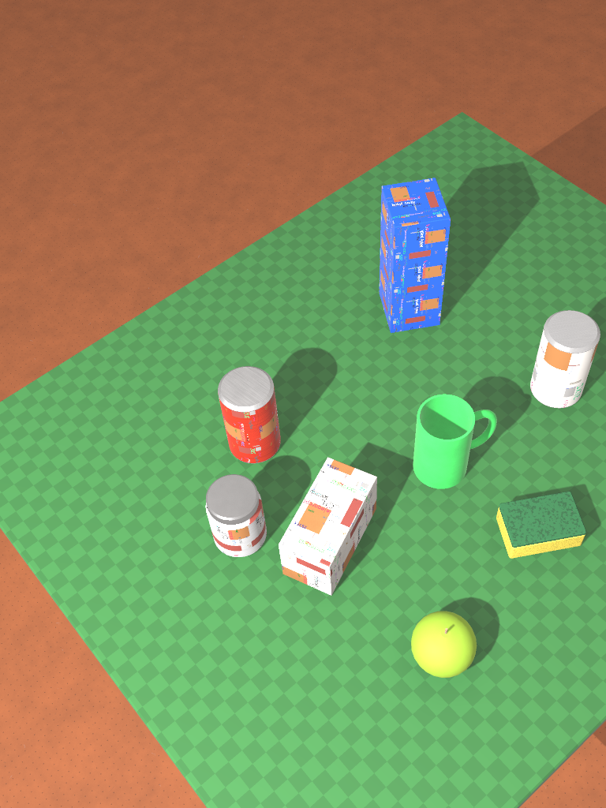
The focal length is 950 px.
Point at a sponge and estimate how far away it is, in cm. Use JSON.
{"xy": [540, 524], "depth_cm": 109.0}
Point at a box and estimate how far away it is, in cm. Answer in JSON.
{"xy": [413, 253], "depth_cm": 118.4}
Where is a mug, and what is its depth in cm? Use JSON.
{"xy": [447, 454], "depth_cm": 109.8}
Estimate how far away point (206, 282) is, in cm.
137.7
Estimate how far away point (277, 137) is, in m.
2.988
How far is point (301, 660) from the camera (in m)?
1.048
